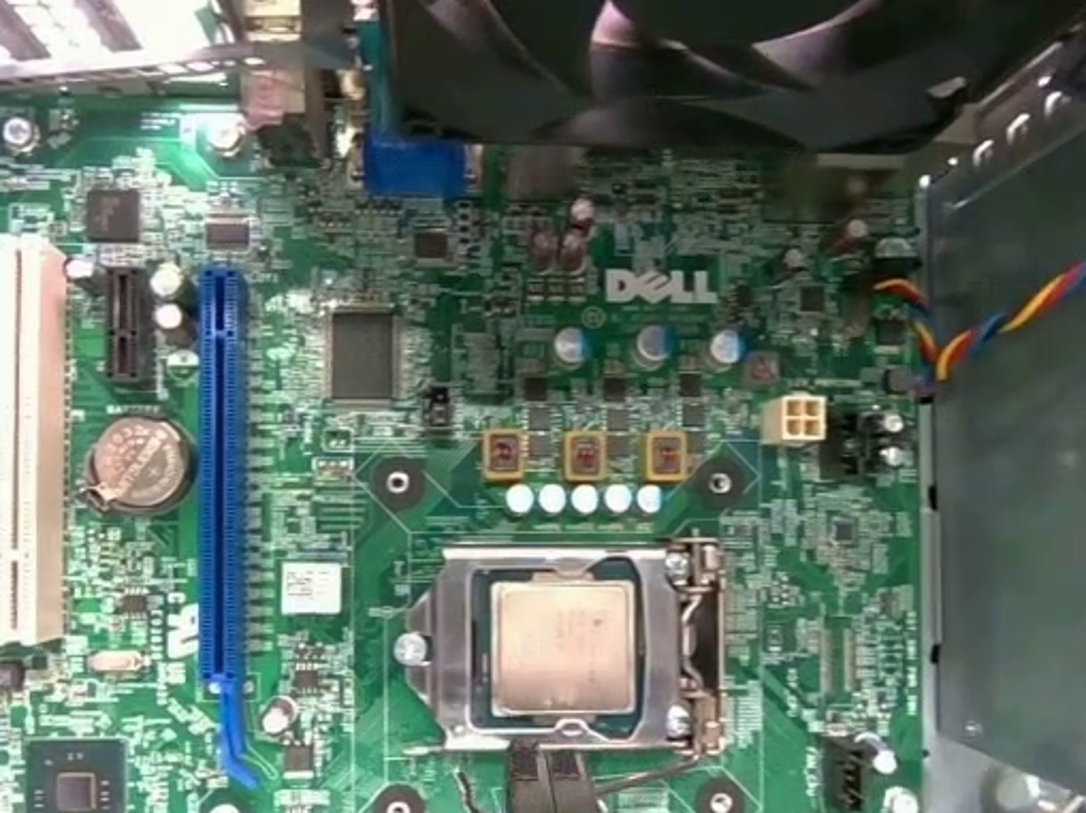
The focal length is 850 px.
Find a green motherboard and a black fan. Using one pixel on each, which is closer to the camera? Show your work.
Green motherboard: at (459, 391), depth ≈ 19.6 cm
Black fan: at (598, 67), depth ≈ 14.3 cm
Comparison: 14.3 < 19.6
Answer: black fan
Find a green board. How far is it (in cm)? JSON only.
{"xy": [820, 551], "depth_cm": 20.1}
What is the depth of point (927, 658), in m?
0.211
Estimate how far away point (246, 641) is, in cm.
19.2
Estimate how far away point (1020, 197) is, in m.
0.180
